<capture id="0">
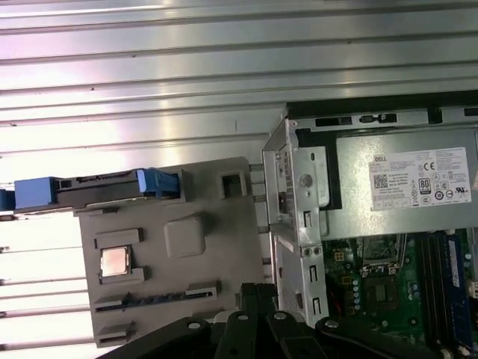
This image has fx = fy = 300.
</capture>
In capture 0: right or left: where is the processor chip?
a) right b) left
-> b)
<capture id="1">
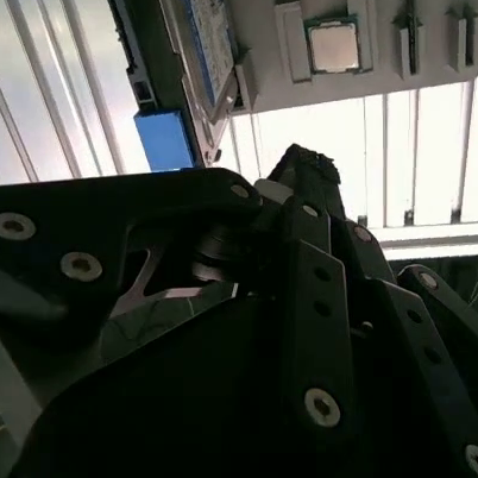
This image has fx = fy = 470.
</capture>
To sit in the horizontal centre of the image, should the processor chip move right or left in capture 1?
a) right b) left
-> b)
